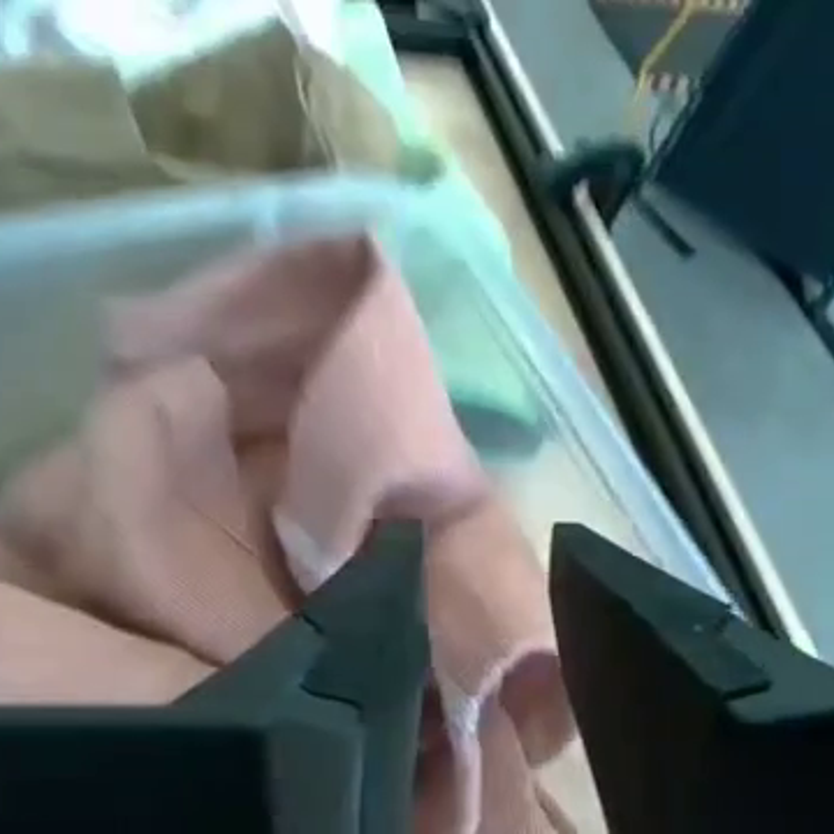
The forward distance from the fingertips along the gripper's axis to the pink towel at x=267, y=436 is 8 centimeters.
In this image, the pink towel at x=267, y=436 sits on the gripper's left.
